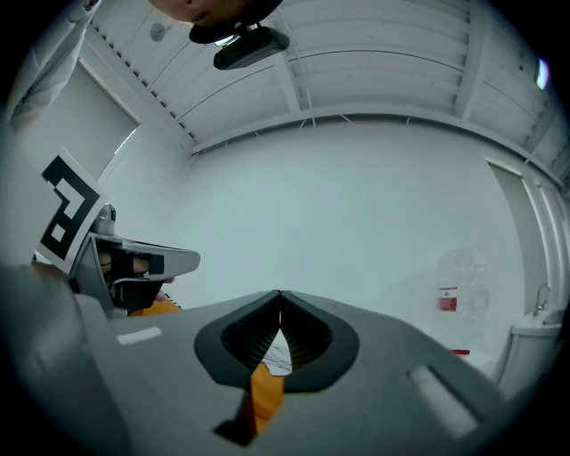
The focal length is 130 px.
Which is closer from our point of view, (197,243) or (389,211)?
(389,211)

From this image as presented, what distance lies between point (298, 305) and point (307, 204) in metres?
0.840

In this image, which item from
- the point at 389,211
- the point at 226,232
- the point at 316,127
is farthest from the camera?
the point at 316,127

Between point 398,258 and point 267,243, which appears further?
point 267,243

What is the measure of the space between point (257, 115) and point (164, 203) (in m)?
1.791

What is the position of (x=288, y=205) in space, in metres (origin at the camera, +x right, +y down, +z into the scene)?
(0.039, -0.151, 0.933)

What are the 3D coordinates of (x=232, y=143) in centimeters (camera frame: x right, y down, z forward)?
(-70.0, -117.4, 166.5)

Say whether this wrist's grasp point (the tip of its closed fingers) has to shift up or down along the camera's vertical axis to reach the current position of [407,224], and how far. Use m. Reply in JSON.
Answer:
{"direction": "up", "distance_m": 0.064}

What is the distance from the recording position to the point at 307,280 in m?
0.689

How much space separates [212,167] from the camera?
1.563m

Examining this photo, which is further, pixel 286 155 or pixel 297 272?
pixel 286 155

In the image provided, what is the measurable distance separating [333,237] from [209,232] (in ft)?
3.253

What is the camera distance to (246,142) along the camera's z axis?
1550 millimetres

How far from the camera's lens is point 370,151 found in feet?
2.897

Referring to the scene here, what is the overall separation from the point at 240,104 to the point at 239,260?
1752mm

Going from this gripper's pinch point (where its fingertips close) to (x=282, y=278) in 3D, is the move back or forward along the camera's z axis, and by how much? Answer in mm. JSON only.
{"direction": "forward", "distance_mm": 631}

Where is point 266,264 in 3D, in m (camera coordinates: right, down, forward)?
(-0.097, 0.229, 0.806)

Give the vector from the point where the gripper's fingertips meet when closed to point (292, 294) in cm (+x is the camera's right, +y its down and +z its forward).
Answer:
(1.5, -0.1, -0.9)

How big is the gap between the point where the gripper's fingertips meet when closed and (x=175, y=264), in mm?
106

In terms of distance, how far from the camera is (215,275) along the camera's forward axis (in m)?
0.893

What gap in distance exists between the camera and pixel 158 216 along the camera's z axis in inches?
60.01

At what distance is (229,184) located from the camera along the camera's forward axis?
4.157ft

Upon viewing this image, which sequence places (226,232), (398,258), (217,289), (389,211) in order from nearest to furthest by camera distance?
(398,258)
(389,211)
(217,289)
(226,232)

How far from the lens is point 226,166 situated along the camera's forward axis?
4.750 ft

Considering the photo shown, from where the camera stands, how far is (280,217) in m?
0.910

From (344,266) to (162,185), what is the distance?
2.435 m

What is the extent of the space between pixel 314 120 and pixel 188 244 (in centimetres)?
180.3
